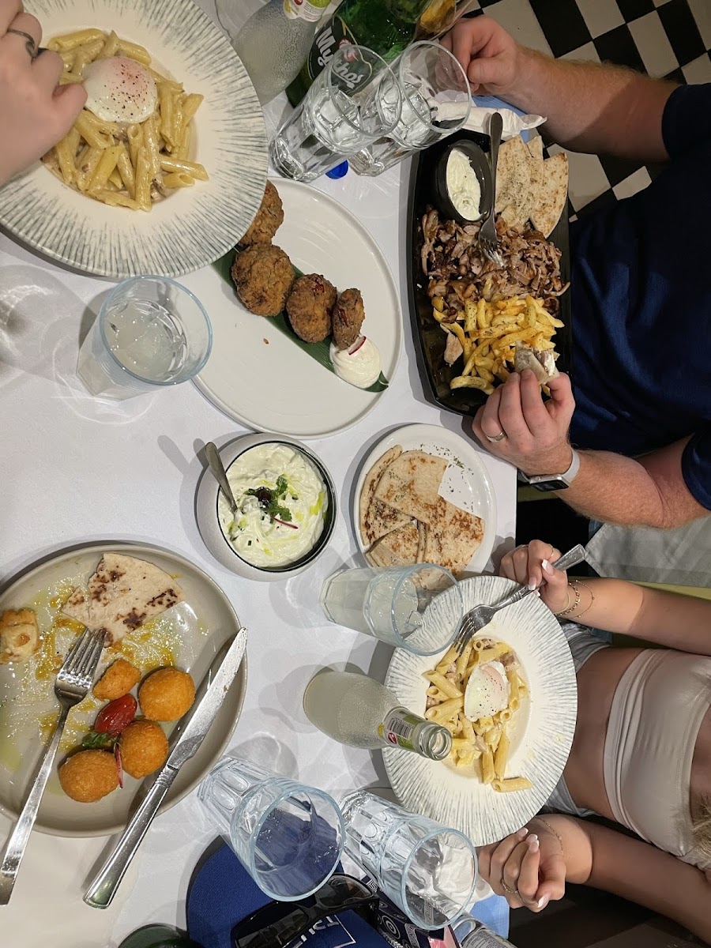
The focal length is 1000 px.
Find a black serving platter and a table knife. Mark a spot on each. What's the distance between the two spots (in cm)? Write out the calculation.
Black serving platter: at (423, 306), depth ≈ 90.6 cm
Table knife: at (166, 776), depth ≈ 74.2 cm
Gap in the image plane ≈ 42.7 cm
Depth gap = 90.6 - 74.2 = 16.4 cm
Distance = √(gap in the image plane² + depth gap²) = √(42.7² + 16.4²) = 45.7 cm
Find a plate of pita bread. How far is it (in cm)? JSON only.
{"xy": [426, 502], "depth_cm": 89.7}
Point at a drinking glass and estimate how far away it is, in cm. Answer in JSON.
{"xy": [275, 826], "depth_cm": 76.5}
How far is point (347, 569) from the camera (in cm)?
85.7
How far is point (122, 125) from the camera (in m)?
0.733
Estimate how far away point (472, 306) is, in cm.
91.5
